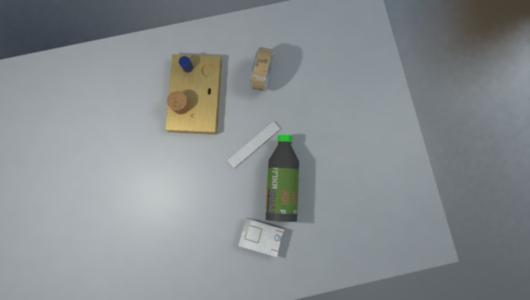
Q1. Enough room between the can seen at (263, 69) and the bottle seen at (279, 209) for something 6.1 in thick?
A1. No.

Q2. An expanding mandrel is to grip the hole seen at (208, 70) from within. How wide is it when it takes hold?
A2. About 1.2 in.

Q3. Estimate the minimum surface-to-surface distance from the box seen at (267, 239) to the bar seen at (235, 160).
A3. About 4.1 in.

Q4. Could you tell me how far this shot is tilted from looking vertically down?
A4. About 8 degrees.

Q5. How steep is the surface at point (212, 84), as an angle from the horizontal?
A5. About 0 degrees.

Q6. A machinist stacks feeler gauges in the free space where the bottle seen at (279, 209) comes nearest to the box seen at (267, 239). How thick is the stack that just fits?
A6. About 0.3 in.

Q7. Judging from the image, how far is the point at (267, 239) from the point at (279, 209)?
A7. About 2.9 in.

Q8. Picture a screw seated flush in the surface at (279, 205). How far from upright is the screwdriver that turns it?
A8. About 11 degrees.

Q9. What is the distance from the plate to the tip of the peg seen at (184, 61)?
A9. About 1.3 in.

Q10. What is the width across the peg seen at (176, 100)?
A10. About 1.5 in.

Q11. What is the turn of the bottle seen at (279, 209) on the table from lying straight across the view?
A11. About 87 degrees.

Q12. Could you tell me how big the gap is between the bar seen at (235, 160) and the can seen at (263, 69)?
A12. About 2.5 in.

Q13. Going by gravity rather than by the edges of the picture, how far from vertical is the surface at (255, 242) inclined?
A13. About 90 degrees.

